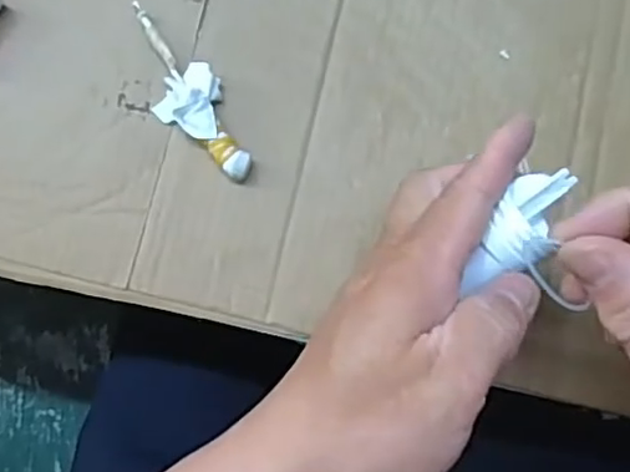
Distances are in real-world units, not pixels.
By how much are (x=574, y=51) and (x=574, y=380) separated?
166 millimetres

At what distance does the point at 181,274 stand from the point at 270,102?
0.101 metres

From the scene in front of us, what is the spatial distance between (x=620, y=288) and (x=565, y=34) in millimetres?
185

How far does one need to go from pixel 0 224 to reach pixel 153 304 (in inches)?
3.54

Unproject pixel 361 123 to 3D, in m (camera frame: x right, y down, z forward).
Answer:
(0.023, -0.058, 0.373)

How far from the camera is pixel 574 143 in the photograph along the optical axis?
0.376 m

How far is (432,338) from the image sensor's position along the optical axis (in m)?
0.248

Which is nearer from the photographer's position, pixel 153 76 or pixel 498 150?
pixel 498 150

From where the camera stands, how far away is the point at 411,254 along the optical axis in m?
0.263

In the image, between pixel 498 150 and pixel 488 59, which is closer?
pixel 498 150

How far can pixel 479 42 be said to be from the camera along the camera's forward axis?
1.254ft

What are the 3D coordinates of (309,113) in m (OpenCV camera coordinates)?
(-0.004, -0.064, 0.374)

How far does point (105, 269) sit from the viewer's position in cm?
35.6

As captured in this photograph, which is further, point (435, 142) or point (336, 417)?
point (435, 142)

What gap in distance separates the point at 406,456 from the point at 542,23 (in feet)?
0.815

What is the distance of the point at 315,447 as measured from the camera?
0.247 metres

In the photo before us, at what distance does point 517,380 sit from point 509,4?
7.58 inches

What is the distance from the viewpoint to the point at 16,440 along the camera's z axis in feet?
3.396

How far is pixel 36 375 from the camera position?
105.0 cm

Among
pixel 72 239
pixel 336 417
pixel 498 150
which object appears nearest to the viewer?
pixel 336 417

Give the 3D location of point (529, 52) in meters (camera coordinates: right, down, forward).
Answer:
(0.110, -0.095, 0.382)

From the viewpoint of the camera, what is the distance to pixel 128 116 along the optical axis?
366mm

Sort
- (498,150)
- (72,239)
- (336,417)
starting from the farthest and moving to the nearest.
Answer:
(72,239), (498,150), (336,417)
